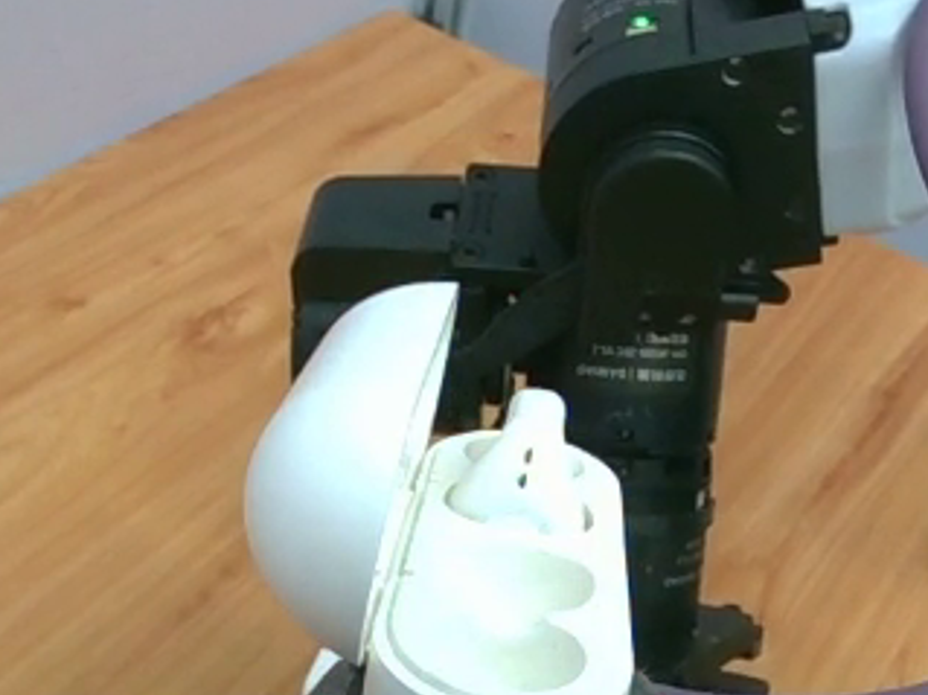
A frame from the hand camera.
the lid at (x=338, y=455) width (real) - 13 millimeters.
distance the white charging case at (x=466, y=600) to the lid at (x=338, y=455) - 21 millimeters.
